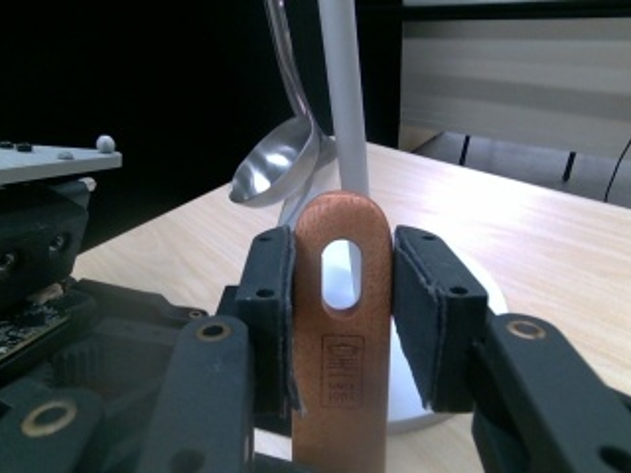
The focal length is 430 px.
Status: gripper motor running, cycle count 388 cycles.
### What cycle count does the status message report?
The status message reports a cycle count of 388 cycles.

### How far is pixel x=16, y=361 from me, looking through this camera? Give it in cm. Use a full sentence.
From the look of it, pixel x=16, y=361 is 11.6cm from the camera.

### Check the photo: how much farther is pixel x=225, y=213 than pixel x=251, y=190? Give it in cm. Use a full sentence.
Subtracting the depth of pixel x=251, y=190 from that of pixel x=225, y=213 gives 26.5cm.

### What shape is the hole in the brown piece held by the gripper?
An elongated oval

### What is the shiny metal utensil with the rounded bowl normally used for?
Scooping and serving liquids like soup

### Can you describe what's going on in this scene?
A dark robotic gripper is holding a brown piece, which looks like a wooden handle, upright between its two jaws. Behind it, a shiny metal ladle hangs near a pale upright pole with a round white base on a light wood-look table. The background is black on the left, with a pale panel on the right.

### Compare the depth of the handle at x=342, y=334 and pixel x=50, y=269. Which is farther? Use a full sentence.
Seen from the camera, of the handle at x=342, y=334 and pixel x=50, y=269 the further one is pixel x=50, y=269.

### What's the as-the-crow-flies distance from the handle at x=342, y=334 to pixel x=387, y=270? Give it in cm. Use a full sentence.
The straight-line distance between the handle at x=342, y=334 and pixel x=387, y=270 is 1.7cm.

